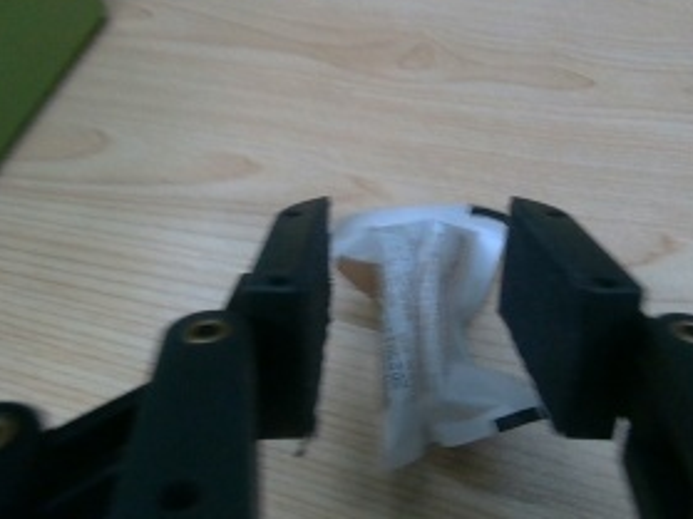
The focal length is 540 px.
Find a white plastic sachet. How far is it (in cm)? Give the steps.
Position in the image: (418, 254)
Edges: (411, 209), (469, 441)
Apparent span = √((469 − 411)² + (441 − 209)²) = 239 px
True span ≈ 5.0 cm
Distance from the camera = focal length × true span / apparent span = 540 × 5.0 / 239 = 11.3 cm
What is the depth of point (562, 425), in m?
0.078
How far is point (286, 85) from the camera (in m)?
0.181
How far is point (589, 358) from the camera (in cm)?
7.4
